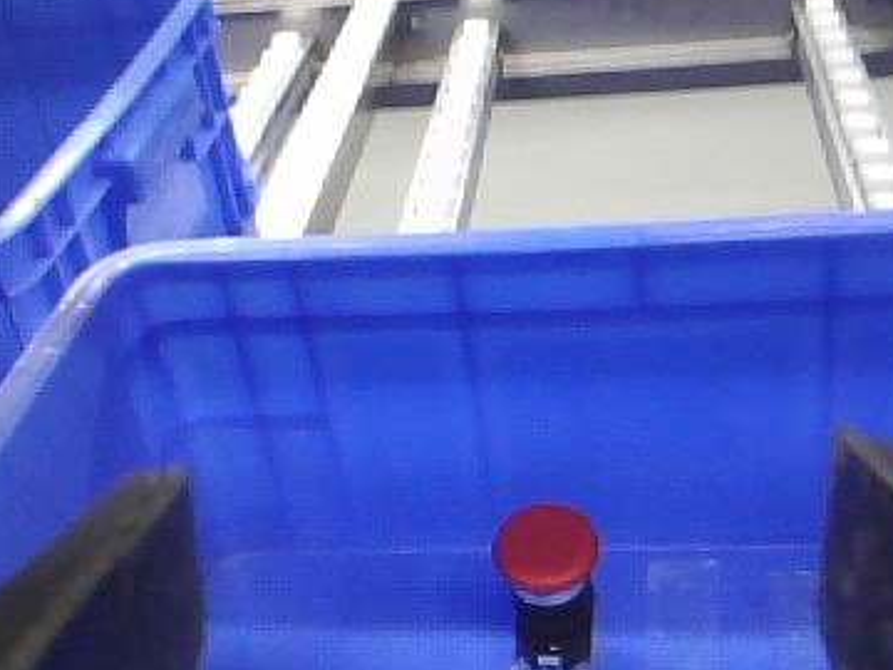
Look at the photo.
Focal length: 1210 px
| offset to the red button, gripper frame (centimetres; count left and down and forward as positive) | (-2, 19, 26) |
